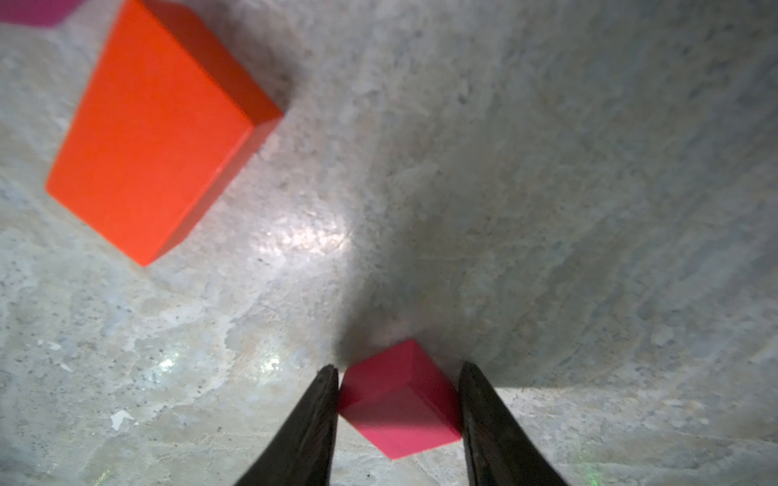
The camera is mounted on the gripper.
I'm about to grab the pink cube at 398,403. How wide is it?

About 3.5 centimetres.

